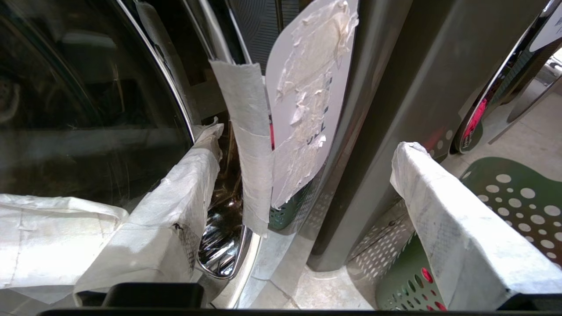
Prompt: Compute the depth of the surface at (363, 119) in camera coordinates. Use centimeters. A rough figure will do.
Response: It's 25 centimeters away.

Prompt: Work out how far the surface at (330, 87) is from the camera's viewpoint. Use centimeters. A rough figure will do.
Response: About 13 centimeters from the camera.

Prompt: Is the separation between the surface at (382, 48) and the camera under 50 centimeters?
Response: Yes

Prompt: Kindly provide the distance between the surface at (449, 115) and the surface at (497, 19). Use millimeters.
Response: The distance is about 106 millimeters.

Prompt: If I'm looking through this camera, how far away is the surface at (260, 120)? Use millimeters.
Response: Roughly 103 millimeters from the viewpoint.

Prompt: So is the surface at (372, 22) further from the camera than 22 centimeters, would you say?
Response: No

